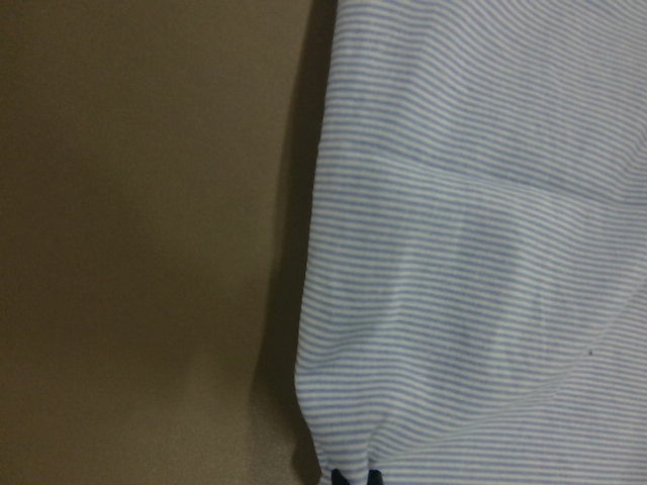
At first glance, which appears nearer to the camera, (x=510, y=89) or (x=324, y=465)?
(x=324, y=465)

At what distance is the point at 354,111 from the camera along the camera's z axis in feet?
0.481

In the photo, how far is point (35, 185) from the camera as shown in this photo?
0.134 metres

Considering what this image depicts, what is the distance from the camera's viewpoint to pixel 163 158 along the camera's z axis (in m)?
0.143

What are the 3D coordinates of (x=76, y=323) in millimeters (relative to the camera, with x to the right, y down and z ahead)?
(-73, 23, 139)

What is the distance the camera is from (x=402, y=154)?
153mm

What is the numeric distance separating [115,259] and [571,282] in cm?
16.2

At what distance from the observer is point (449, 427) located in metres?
0.161

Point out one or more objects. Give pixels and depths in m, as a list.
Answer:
- fabric [485,253]: 0.165 m

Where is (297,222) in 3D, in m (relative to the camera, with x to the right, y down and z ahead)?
(-0.009, -0.008, 0.157)

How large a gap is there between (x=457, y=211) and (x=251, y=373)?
88mm

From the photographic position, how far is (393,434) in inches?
5.98

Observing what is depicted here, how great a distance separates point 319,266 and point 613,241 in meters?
0.125

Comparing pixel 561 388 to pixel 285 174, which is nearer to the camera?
pixel 285 174

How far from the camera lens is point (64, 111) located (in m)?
0.134

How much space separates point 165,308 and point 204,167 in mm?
46

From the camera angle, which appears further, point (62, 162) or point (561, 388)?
point (561, 388)

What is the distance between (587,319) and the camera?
18.0 centimetres
